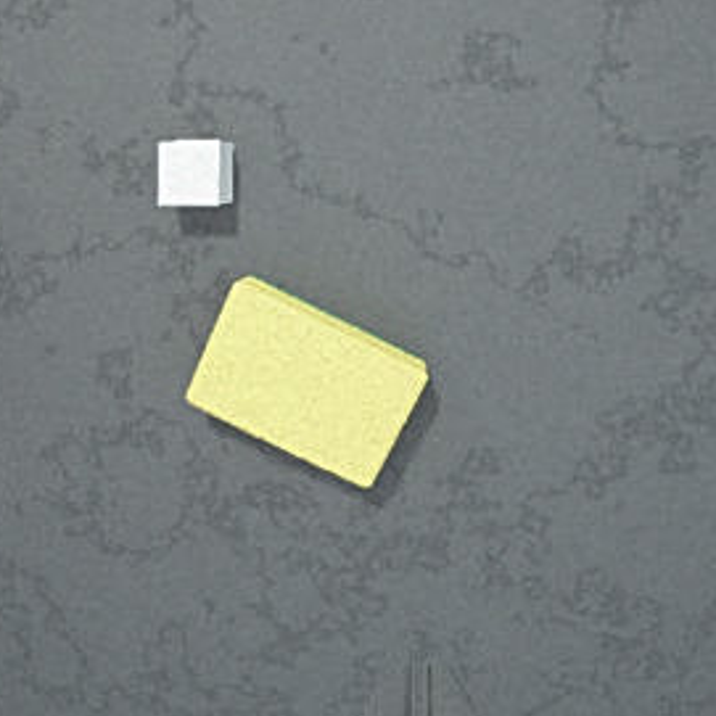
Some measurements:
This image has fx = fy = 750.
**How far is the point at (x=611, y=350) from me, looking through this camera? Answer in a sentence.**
The point at (x=611, y=350) has a depth from the camera of 37.6 cm.

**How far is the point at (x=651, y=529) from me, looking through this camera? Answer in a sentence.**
The point at (x=651, y=529) has a depth from the camera of 39.8 cm.

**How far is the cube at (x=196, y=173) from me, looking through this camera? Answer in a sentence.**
The cube at (x=196, y=173) has a depth from the camera of 34.1 cm.

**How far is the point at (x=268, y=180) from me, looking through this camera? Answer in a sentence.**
The point at (x=268, y=180) has a depth from the camera of 36.9 cm.

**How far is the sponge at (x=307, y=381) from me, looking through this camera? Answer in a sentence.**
The sponge at (x=307, y=381) has a depth from the camera of 36.0 cm.

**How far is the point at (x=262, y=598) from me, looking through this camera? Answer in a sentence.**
The point at (x=262, y=598) has a depth from the camera of 42.6 cm.

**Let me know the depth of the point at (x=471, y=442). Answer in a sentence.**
The point at (x=471, y=442) has a depth from the camera of 39.3 cm.

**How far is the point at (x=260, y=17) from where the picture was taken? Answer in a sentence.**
The distance from the camera to the point at (x=260, y=17) is 34.9 cm.

